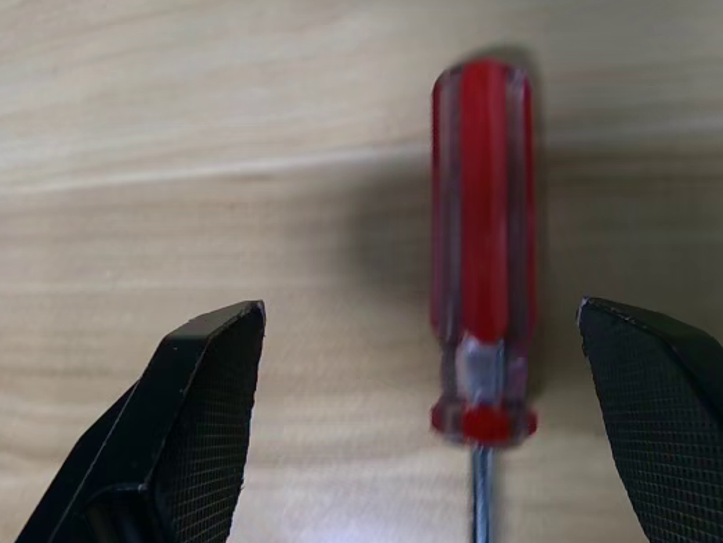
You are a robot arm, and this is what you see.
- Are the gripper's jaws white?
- No, they are black.
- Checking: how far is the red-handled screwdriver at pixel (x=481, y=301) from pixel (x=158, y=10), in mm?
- approximately 148 mm
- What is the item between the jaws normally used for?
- It is used for tightening or loosening screws.
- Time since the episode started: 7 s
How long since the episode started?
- 7 s
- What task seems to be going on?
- The gripper seems to be lining up to grasp the screwdriver by its handle.
